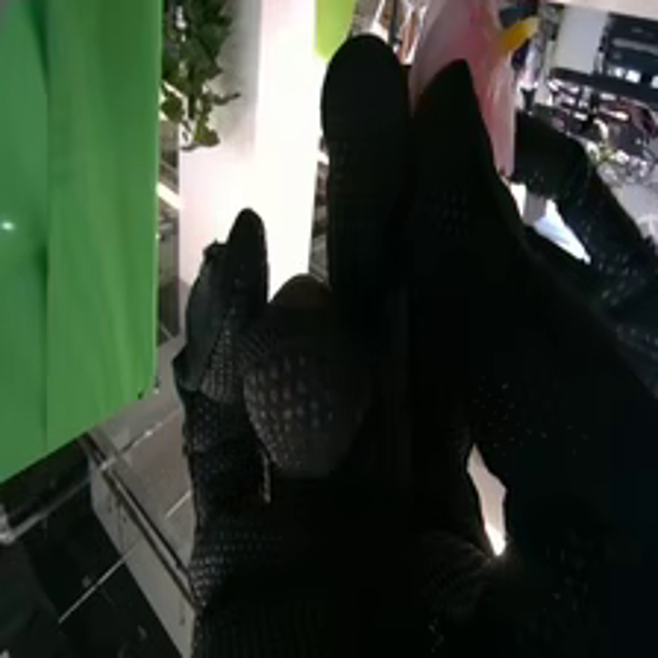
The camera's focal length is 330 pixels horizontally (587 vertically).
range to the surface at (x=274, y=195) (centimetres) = 261.7
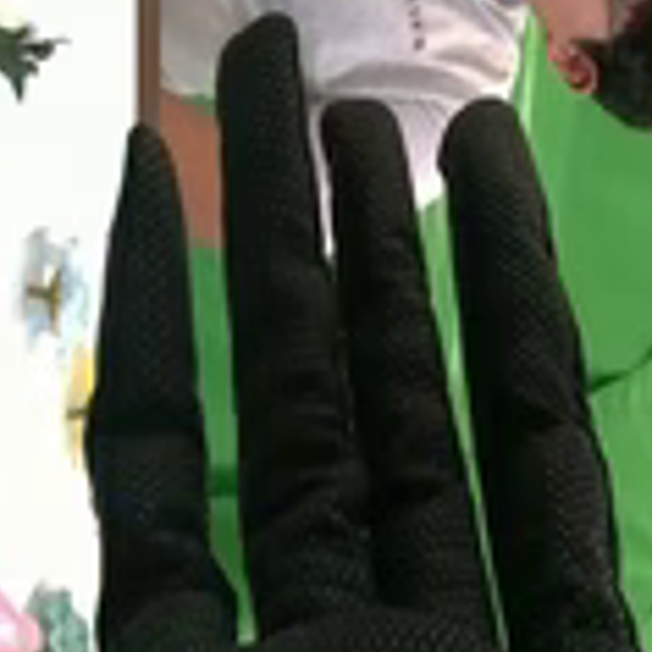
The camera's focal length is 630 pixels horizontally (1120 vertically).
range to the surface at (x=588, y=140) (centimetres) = 142.8
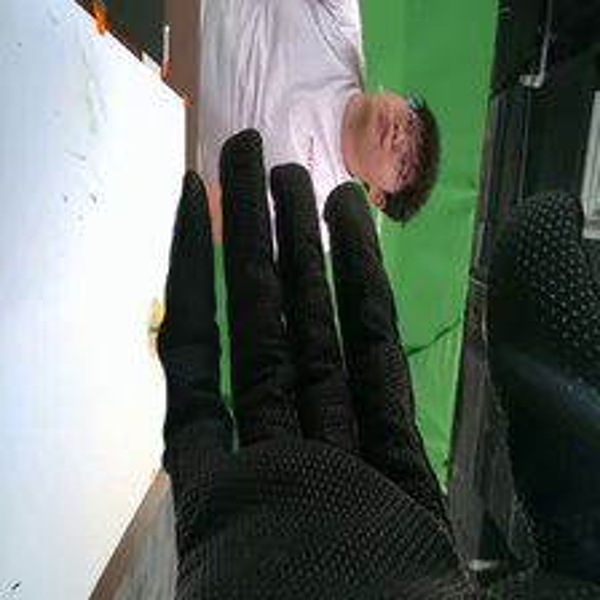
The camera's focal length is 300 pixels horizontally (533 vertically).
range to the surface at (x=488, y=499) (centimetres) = 232.9
